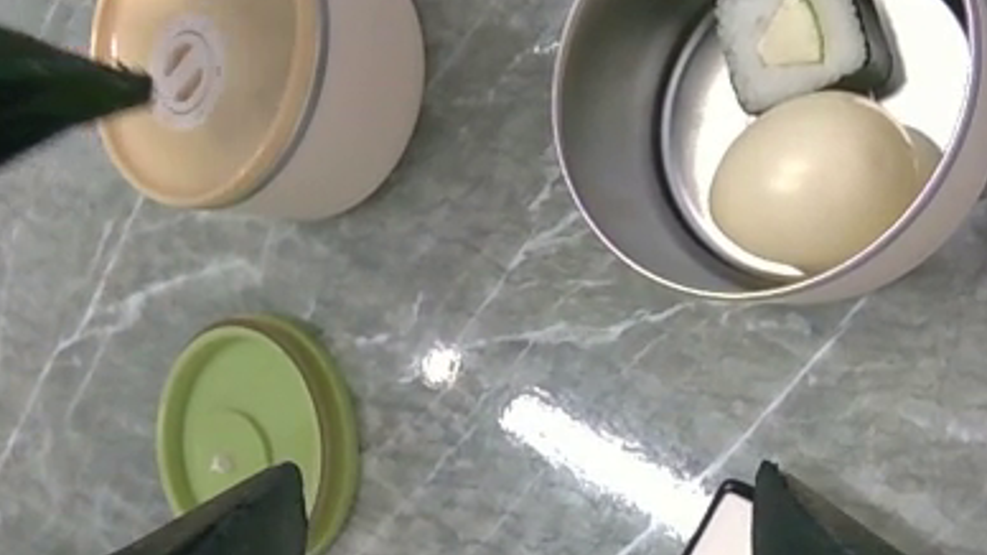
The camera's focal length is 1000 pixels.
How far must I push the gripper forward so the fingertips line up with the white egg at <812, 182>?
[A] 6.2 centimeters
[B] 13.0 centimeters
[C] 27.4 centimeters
[B]

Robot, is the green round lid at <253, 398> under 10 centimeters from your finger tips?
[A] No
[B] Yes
[A]

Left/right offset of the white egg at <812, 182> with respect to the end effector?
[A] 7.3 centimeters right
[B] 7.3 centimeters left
[A]

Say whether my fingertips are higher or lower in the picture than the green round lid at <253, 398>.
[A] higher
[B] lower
[B]

